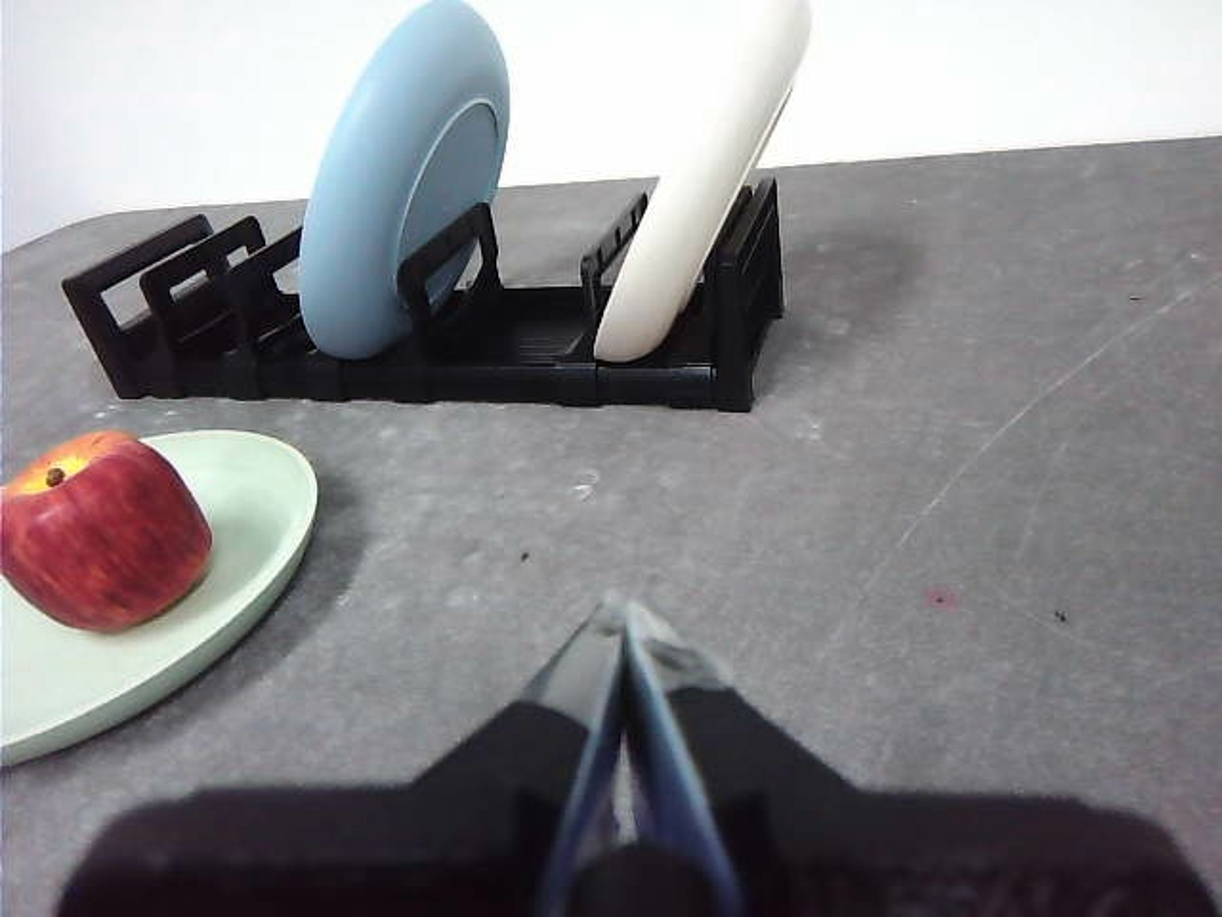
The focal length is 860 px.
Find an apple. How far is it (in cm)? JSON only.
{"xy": [104, 530], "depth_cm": 31.1}
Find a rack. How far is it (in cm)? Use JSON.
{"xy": [218, 333], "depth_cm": 54.4}
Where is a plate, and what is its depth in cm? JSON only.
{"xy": [73, 682], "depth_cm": 32.7}
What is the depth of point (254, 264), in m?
0.497
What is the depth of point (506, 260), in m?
0.655
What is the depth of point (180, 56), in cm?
85.0
